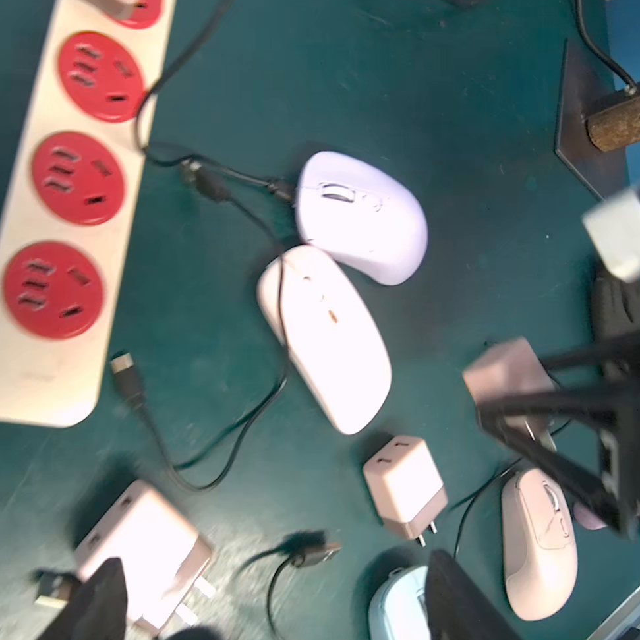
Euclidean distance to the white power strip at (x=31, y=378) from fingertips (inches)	4.7
